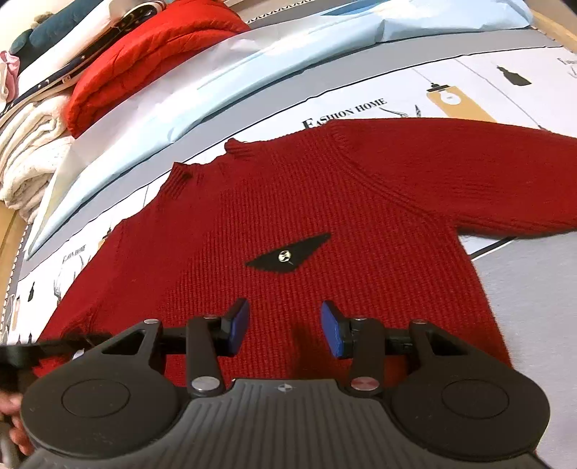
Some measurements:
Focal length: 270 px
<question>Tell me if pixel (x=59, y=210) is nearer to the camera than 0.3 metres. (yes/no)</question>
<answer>No.</answer>
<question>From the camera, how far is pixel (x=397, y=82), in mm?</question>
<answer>About 340 millimetres from the camera.</answer>
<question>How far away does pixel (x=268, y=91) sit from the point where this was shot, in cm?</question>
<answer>Roughly 45.4 centimetres.</answer>
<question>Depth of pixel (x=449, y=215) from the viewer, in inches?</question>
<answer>About 7.9 inches.</answer>
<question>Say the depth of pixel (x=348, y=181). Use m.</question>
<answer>0.258 metres.</answer>
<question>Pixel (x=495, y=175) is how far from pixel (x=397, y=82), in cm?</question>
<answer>Around 23.1 centimetres, point to point.</answer>
